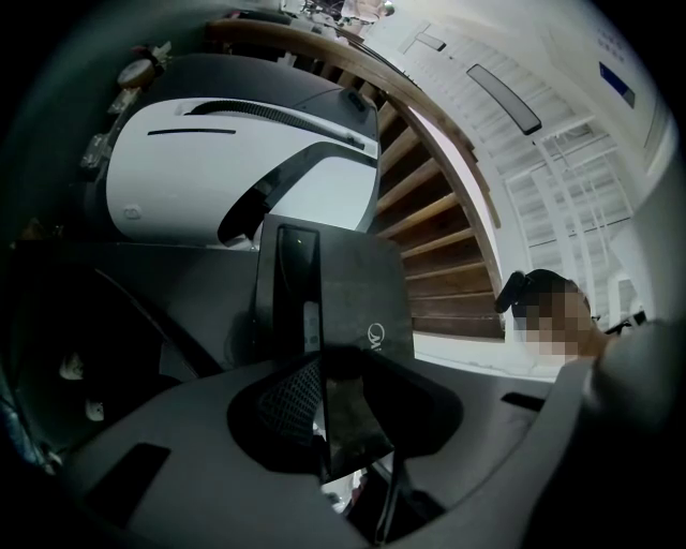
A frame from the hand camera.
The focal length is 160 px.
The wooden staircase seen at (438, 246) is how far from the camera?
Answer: roughly 136.1 centimeters
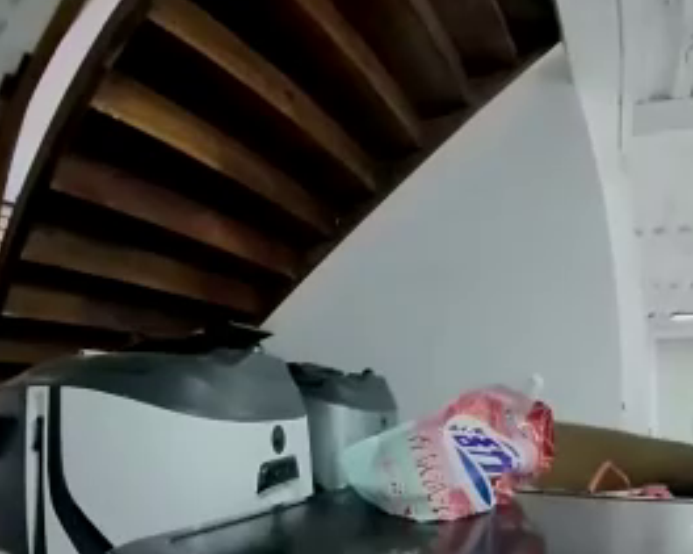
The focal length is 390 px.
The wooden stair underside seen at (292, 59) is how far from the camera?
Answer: roughly 135.9 centimeters
